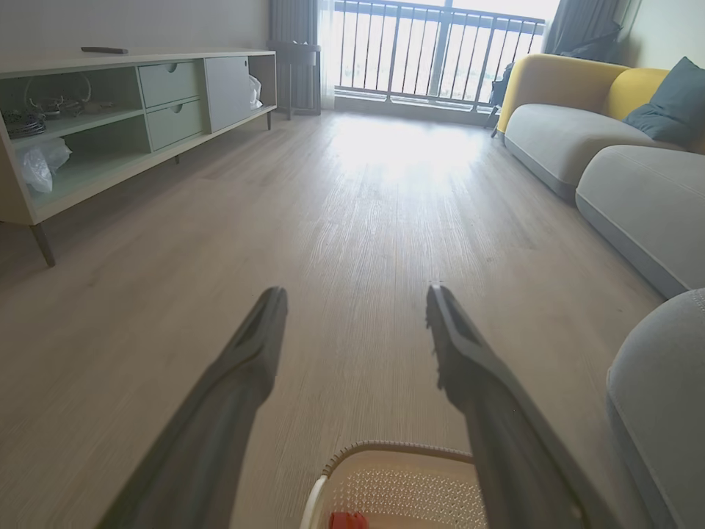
Input: So how far away from us is pixel x=631, y=91 in this picture? Roughly is fine. Write numbers in words.
Output: Six feet.
Input: What's the distance from my viewpoint to pixel x=445, y=67? Roughly is fine. Write numbers in words.
Output: Eleven feet.
Input: How far does the camera sit from pixel x=269, y=19? Roughly is fine. Write numbers in words.
Output: Ten feet.
Input: Pixel x=582, y=131 — depth? Roughly is fine. Write numbers in words.
Output: Five feet.
Input: how far away is pixel x=89, y=408 from the camera in this shot
Roughly is fine. Write numbers in words.
Output: Two feet.
Input: Say how far pixel x=631, y=91 is from pixel x=89, y=408. Roughly is fine. Write numbers in words.
Output: Nine feet.
